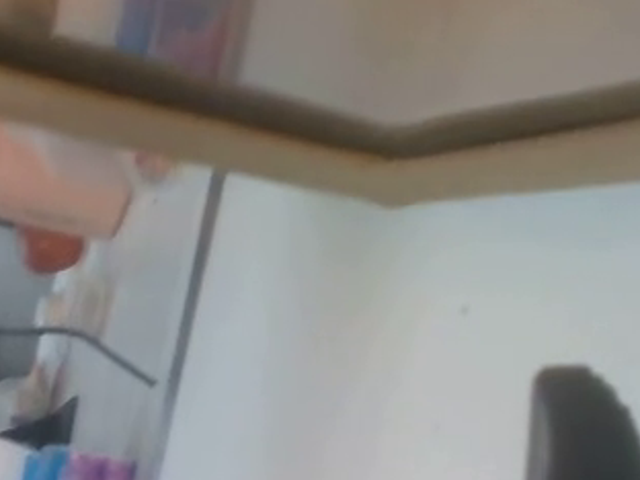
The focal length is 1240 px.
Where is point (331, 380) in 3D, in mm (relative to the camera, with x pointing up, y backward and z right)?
(-74, -650, 6)

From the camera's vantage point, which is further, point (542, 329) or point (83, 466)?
point (83, 466)

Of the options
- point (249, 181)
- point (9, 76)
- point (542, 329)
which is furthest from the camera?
point (249, 181)

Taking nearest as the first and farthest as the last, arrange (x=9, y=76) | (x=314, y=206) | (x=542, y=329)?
1. (x=9, y=76)
2. (x=542, y=329)
3. (x=314, y=206)

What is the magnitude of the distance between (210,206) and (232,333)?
14.1cm

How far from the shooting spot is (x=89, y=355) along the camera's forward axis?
4.008ft

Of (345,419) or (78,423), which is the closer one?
(345,419)

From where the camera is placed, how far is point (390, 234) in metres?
0.623

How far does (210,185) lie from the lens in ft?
3.076

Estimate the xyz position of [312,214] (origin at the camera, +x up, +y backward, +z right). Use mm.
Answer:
(15, -732, -4)

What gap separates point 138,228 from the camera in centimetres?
113.7

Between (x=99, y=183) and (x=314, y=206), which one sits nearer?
(x=314, y=206)

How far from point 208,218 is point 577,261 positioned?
499mm

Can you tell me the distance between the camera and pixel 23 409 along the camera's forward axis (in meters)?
1.330

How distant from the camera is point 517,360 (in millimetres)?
485

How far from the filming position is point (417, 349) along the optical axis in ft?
1.859

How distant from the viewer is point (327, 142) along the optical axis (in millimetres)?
225

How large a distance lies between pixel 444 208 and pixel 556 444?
18.88 inches

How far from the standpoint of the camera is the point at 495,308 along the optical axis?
20.06 inches

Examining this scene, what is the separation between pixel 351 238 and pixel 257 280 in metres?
0.143

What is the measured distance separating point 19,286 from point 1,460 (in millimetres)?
2556

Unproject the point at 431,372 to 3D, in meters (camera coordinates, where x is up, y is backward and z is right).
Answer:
(-0.059, -0.549, 0.049)

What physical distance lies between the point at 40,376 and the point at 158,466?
0.523m
